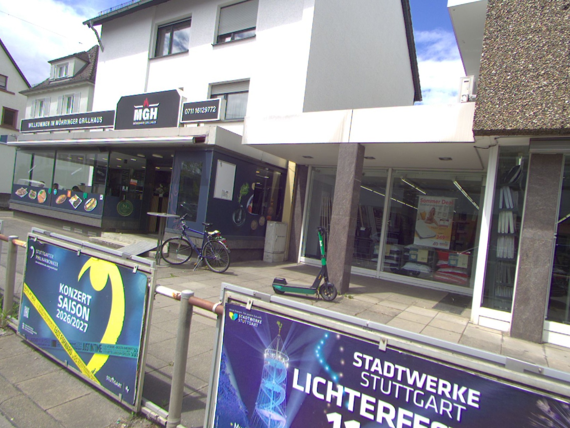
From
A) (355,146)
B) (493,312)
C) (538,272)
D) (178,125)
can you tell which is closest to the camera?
(538,272)

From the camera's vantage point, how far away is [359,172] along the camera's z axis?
6.86 meters

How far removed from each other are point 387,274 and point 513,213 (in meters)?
3.68

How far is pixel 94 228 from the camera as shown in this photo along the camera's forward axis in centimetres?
1093

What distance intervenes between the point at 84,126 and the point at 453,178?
37.0ft

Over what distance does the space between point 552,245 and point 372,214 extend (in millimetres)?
6411

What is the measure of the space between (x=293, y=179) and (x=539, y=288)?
680cm

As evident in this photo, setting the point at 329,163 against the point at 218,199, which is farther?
the point at 329,163

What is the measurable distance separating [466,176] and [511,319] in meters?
3.92

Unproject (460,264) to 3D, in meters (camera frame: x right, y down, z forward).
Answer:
(4.17, 1.14, 8.12)

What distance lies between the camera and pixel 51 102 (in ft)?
85.4

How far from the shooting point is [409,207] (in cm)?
1915

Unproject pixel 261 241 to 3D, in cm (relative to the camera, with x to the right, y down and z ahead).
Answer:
(-65, 74, 997)

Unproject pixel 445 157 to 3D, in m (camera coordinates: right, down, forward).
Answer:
(3.27, -1.10, 7.03)

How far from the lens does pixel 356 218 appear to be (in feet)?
22.7

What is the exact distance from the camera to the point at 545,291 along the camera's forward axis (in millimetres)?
4888

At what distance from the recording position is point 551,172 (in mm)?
4971

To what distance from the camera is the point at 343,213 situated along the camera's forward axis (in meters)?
6.81

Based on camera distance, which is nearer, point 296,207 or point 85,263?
point 85,263

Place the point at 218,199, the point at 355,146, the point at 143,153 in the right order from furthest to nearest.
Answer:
the point at 143,153
the point at 218,199
the point at 355,146

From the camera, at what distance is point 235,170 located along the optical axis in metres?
8.87

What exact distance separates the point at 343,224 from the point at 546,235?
3.24 metres

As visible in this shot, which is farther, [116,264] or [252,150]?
[252,150]
